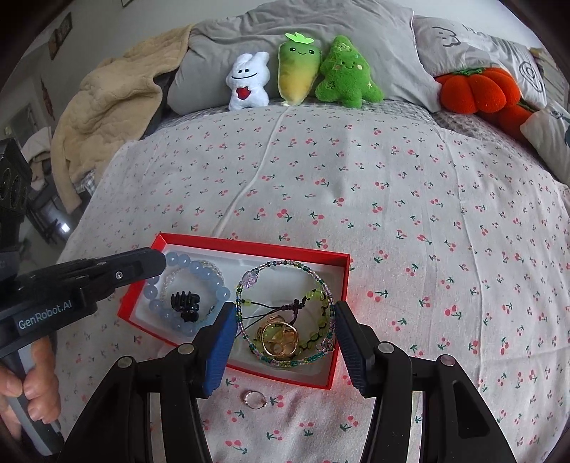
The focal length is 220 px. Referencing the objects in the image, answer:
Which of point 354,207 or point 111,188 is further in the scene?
point 111,188

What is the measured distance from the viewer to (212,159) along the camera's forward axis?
34.1 centimetres

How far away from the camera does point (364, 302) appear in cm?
18.0

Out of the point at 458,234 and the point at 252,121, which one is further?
the point at 252,121

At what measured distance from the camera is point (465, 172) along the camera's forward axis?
0.236m

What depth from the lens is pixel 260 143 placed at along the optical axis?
0.329 metres

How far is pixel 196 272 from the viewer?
0.571ft

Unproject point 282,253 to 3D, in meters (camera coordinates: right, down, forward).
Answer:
(-0.003, 0.002, 0.165)

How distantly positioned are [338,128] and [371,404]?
35.2 centimetres

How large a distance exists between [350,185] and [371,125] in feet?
0.460

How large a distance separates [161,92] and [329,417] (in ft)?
3.112

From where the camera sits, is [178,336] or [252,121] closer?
[178,336]

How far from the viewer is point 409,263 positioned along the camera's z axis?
18.6cm

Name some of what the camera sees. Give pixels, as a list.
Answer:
- small ring (255,398)
- yellow-green cord bracelet (315,335)

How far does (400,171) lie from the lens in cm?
26.0

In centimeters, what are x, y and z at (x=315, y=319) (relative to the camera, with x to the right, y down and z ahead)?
(1.9, 4.4, 13.5)

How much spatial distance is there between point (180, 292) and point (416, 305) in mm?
204

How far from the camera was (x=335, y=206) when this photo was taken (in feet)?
0.791
